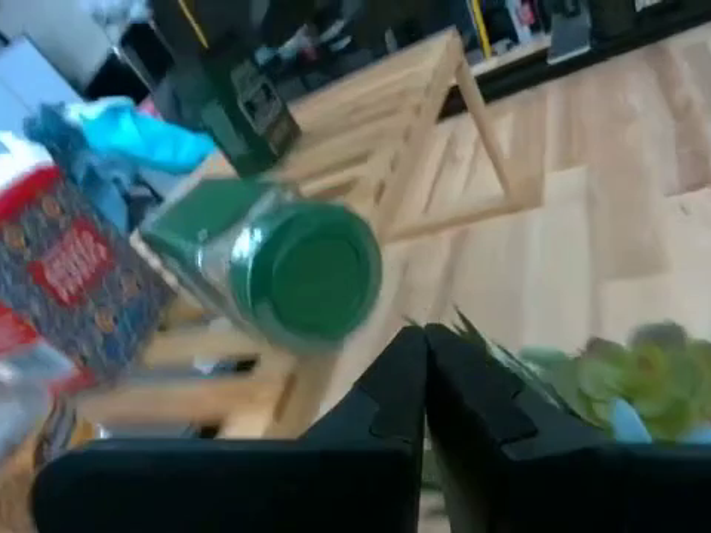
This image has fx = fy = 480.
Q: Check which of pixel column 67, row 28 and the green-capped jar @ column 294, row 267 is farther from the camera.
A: pixel column 67, row 28
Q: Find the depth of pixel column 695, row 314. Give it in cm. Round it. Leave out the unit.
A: 29
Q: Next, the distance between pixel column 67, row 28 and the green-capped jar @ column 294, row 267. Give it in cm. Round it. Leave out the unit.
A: 514
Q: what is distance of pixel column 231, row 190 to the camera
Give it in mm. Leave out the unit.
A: 175
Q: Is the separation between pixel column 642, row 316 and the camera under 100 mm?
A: No
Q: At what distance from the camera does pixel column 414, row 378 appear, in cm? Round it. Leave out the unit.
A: 8
